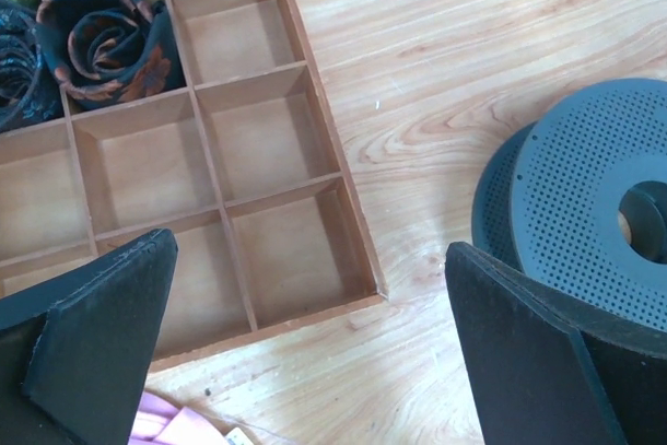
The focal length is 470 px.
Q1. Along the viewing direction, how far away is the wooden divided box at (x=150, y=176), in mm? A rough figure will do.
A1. 354 mm

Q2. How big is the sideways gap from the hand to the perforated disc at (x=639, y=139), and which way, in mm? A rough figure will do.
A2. Right by 221 mm

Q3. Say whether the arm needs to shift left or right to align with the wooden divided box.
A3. Left

